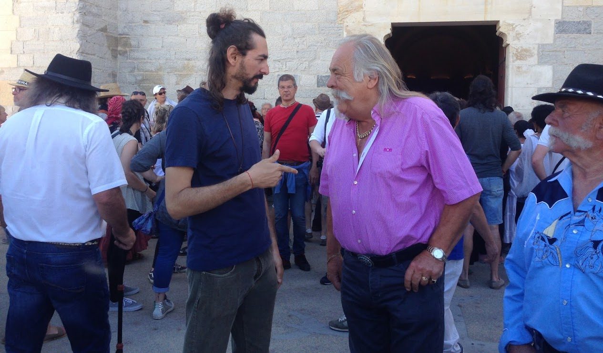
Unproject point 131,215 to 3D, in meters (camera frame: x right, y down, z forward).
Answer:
(-1.56, 0.36, 4.96)

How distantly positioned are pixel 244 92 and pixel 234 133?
8.9 inches

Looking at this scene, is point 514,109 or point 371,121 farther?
point 514,109

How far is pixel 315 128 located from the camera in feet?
18.8

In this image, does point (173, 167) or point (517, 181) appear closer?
point (173, 167)

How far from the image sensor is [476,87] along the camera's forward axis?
17.3 ft

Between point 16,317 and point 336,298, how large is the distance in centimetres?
287

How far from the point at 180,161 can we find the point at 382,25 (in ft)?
22.8

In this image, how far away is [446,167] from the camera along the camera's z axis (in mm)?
2203

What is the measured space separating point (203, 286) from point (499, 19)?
740cm

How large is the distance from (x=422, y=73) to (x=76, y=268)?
48.4 ft

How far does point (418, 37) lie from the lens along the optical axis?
14.9m

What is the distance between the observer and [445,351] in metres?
3.41

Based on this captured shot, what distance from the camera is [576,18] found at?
802 centimetres

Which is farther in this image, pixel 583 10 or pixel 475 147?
pixel 583 10

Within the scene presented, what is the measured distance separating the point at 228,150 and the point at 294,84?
12.6 ft

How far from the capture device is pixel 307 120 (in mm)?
6078

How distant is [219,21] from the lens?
2.45 metres

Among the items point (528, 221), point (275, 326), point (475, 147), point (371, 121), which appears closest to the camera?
point (528, 221)

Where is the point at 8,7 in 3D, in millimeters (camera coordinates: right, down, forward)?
(-4695, -2703, 8672)

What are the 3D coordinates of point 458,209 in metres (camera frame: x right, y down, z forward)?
(0.65, 0.14, 2.23)

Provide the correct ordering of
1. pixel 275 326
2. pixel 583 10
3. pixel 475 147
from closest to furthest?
pixel 275 326
pixel 475 147
pixel 583 10

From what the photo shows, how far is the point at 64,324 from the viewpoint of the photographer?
8.80 feet
